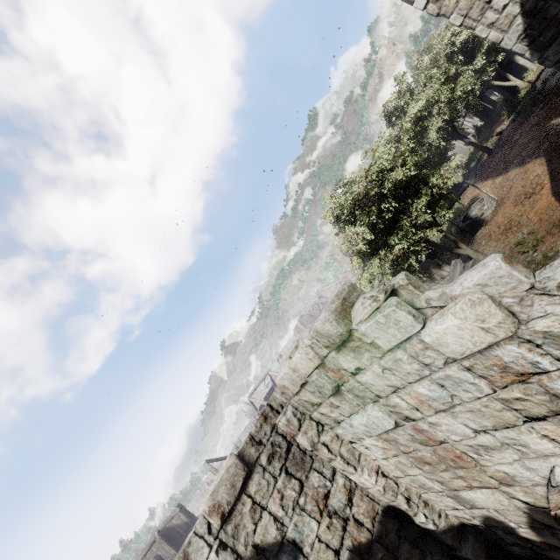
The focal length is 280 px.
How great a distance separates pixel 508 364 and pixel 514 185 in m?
15.1

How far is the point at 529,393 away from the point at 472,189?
21.4 m

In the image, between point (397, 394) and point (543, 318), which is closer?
point (543, 318)

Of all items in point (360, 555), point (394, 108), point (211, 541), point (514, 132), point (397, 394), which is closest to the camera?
point (397, 394)

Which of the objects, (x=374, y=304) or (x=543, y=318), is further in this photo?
(x=374, y=304)

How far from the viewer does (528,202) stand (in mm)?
11648

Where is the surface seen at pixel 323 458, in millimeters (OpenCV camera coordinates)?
(745, 3063, 4816)

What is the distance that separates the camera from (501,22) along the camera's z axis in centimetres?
822

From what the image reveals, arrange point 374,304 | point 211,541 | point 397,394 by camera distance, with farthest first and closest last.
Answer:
point 211,541, point 397,394, point 374,304

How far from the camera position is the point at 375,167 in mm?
11016

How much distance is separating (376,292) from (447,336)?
30.4 inches

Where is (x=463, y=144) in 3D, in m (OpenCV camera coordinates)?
(28.07, -20.70, 42.88)

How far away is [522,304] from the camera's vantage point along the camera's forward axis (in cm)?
235

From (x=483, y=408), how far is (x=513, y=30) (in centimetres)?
1119

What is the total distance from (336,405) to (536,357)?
8.91ft

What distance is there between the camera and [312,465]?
15.5 ft

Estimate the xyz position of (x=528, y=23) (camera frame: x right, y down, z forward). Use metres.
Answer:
(7.08, -7.31, 7.96)

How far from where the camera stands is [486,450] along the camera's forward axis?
3156 millimetres

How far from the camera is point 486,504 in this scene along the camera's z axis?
144 inches

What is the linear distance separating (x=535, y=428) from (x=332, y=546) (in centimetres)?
336

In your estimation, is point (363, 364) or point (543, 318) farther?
point (363, 364)

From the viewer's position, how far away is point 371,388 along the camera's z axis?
3596 mm

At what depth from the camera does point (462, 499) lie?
3.96m
